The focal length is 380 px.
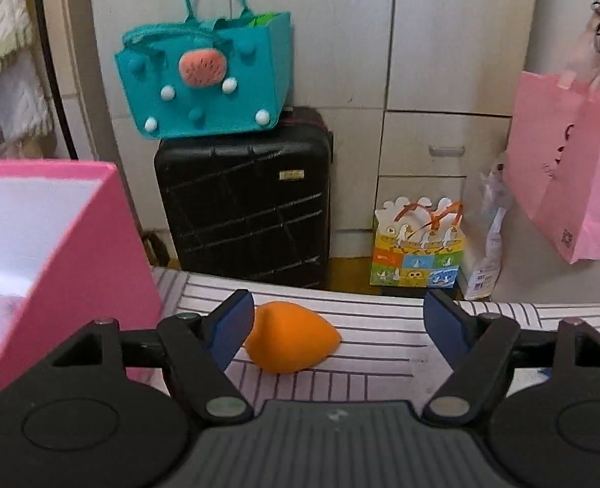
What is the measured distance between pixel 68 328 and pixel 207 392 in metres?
0.107

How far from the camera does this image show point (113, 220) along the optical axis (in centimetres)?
17.9

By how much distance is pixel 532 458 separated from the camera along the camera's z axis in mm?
42

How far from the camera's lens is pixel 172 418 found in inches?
2.27

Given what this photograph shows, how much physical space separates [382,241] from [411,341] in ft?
2.575

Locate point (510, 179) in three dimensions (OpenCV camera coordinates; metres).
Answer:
(0.444, -0.130, 0.713)

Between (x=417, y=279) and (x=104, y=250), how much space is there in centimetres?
96.6

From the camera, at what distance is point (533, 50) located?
703 mm

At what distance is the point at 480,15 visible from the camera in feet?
2.204

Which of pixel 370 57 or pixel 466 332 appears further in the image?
pixel 370 57

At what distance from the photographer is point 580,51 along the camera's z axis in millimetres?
470

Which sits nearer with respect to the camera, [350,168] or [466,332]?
[466,332]

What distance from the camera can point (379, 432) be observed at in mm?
55

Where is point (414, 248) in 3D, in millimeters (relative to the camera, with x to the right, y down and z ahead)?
(298, 15, 966)

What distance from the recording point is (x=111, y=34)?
722mm

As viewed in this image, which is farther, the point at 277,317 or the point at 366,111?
the point at 366,111

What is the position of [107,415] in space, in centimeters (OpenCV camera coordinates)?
(-3.4, 3.0, 5.5)

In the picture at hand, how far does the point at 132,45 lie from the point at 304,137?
371 mm

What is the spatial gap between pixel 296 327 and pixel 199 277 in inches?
4.01

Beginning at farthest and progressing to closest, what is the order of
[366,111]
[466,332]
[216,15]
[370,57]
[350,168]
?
1. [350,168]
2. [366,111]
3. [370,57]
4. [216,15]
5. [466,332]

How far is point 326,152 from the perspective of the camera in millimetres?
718

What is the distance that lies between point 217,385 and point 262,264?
0.805m

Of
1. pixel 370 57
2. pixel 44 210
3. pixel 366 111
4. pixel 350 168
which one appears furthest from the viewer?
pixel 350 168
